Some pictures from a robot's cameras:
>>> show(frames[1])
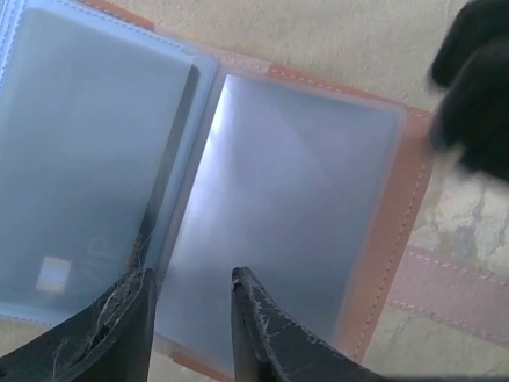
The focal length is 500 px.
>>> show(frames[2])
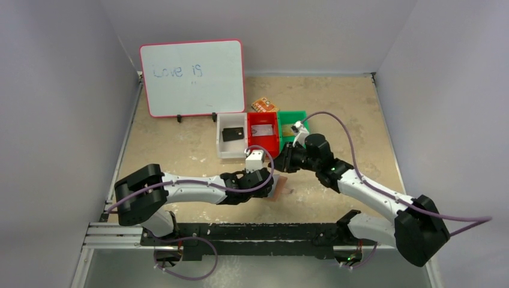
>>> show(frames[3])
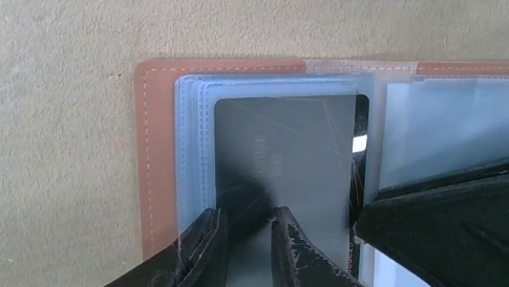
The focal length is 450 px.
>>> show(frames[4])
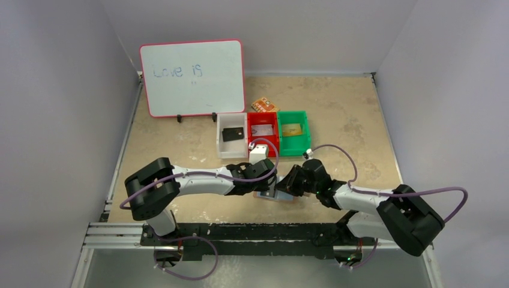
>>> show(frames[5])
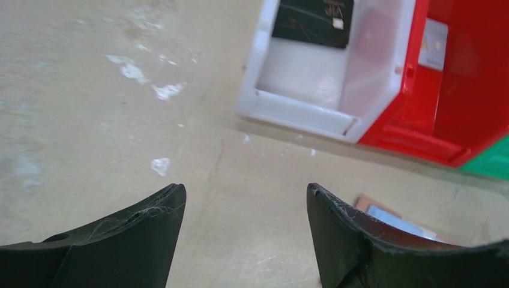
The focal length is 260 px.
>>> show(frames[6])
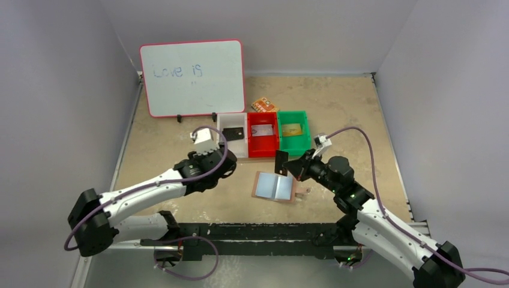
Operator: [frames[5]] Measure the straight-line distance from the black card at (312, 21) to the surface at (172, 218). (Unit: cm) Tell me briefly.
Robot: Somewhere around 24.1cm.
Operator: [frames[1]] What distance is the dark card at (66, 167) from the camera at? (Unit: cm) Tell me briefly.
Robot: That's 14.6cm.
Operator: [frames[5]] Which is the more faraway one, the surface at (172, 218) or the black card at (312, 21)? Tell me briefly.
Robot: That would be the black card at (312, 21).
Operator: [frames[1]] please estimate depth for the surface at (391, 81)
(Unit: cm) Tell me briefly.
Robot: 20.3cm, roughly.
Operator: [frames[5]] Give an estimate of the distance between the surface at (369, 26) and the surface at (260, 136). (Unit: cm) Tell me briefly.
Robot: My estimate is 15.5cm.
